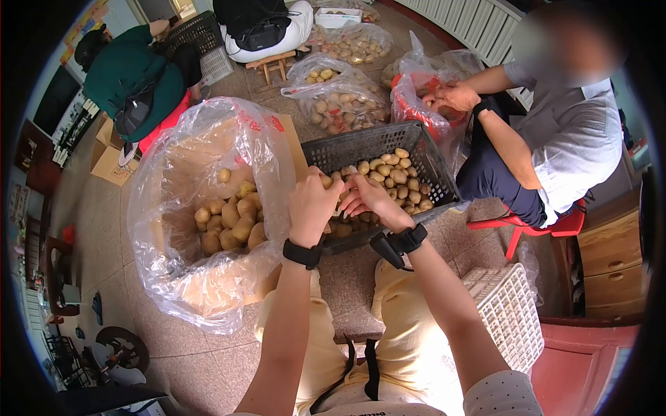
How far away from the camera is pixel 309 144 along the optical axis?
66.3 cm

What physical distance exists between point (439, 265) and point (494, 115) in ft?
1.372

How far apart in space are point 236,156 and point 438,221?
84.1 cm

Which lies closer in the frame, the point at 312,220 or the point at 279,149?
the point at 312,220

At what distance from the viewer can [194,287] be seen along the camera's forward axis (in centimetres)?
38.5

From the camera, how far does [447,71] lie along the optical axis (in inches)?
27.43

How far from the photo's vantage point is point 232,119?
0.487 meters

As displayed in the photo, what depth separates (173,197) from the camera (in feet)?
1.500

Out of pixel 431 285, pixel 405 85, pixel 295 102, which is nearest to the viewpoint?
pixel 431 285

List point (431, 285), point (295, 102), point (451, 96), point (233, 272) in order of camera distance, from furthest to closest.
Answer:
point (295, 102) > point (451, 96) > point (233, 272) > point (431, 285)

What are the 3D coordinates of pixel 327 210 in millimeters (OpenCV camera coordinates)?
(-6, -12, 310)

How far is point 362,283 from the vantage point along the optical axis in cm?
81.8

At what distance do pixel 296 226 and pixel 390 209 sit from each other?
0.477 feet

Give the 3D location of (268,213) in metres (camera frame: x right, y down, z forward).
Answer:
(-0.124, -0.012, 0.411)

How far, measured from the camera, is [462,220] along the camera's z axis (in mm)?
863

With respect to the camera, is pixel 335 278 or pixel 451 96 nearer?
pixel 451 96

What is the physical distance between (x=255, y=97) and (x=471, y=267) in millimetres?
1464

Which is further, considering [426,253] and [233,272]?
[233,272]

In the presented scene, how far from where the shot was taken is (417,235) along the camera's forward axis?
29.9 centimetres

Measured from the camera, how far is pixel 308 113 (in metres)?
0.958

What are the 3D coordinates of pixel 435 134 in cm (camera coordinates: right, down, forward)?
(39.9, -32.7, 70.4)

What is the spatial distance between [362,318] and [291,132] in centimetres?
70.9

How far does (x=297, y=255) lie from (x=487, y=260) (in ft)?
3.160
